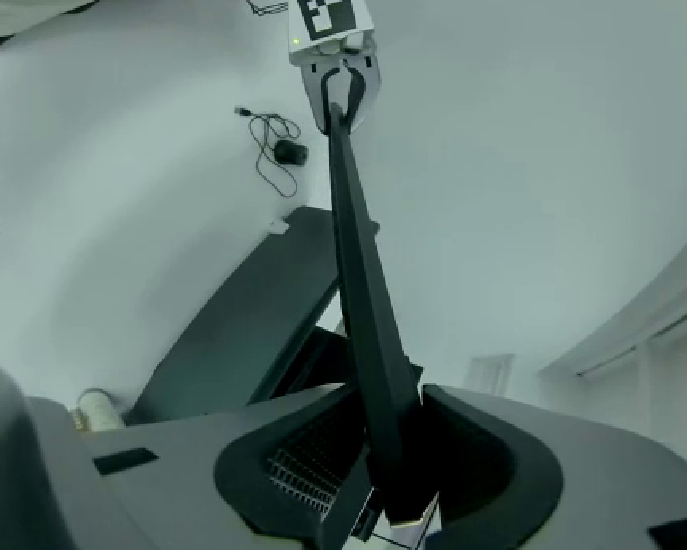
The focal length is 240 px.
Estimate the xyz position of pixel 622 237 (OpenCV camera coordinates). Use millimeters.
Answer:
(1482, -195, 750)

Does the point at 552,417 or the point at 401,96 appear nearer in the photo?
the point at 552,417

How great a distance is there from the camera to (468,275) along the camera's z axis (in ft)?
5.418

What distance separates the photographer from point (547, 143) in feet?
2.414

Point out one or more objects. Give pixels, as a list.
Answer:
- keyboard (364,318)

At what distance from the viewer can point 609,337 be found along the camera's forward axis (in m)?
1.298

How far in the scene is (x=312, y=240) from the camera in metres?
0.557

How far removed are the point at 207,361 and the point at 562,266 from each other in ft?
5.793

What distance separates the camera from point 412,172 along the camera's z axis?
1275 millimetres

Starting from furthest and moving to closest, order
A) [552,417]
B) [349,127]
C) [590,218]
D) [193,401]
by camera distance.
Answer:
[590,218] > [193,401] > [349,127] > [552,417]

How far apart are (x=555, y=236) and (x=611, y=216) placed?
331 mm

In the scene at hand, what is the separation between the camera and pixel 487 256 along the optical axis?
1421mm

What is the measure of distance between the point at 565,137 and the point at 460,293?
55.46 inches

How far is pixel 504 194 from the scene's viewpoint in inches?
41.15

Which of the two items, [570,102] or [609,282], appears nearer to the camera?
[570,102]

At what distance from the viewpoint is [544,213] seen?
3.214ft

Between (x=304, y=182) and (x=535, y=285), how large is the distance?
5.372 ft

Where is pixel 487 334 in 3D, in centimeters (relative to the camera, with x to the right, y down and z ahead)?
(140.9, 62.0, 208.3)
